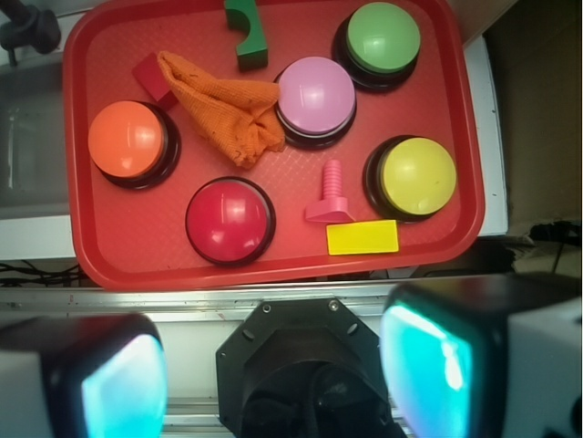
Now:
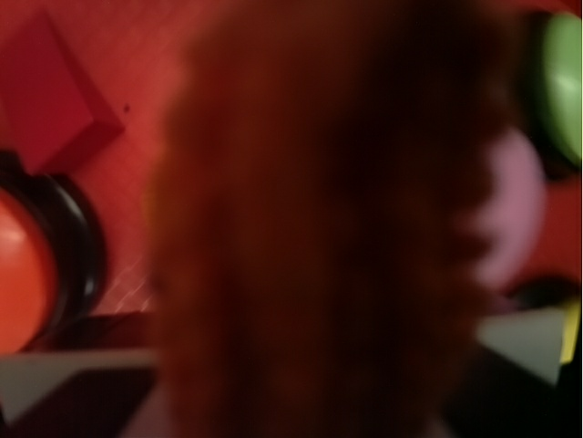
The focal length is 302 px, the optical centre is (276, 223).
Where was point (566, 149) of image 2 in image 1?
[372, 69]
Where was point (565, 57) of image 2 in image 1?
[358, 33]
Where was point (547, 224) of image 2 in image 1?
[394, 115]
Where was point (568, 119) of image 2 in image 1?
[367, 56]
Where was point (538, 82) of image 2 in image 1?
[350, 46]
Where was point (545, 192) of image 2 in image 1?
[388, 100]
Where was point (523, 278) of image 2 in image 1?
[386, 142]
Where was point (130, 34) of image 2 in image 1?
[199, 56]
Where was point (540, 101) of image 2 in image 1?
[353, 53]
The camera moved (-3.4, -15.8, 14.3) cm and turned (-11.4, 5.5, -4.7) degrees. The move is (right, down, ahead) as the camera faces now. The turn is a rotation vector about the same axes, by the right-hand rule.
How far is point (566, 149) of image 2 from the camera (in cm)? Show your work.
In image 1: (372, 69)
Lens distortion: too large to triangulate
Depth by eye ≈ 10.4 cm
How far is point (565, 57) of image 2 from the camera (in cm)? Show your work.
In image 1: (358, 33)
Lens distortion: too large to triangulate
Depth by eye ≈ 9.0 cm
